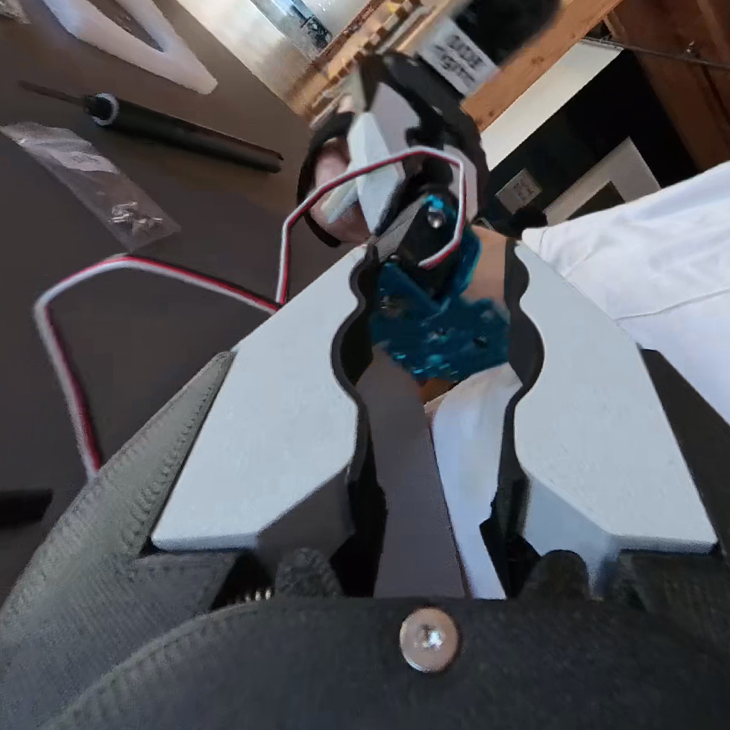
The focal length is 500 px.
**Which is more close to camera, point (669, 273) or point (630, 62)?**
point (669, 273)

**Can you estimate how far point (630, 62) is from point (78, 317) (inches)? No need to be exact. Number only.**
213

**In three-dimensional space, how far apart are point (680, 60) and point (716, 232) (inches)? No need to be exact. Number only.**
183

**Let me know the depth of point (716, 232). In inches, please. No need to be exact. Number only.**
10

**depth from camera for point (680, 60)
In inches, please. No need to be exact. Number only.**
134

**camera to point (78, 317) distance pls
In inches, please. No need to be exact. Number only.**
7

**Could you estimate how far point (23, 39) is from the camera (inches)? No need to be exact. Number only.**
10

**Report the depth value at point (439, 569). In inches, please. No need to be exact. Number only.**
9

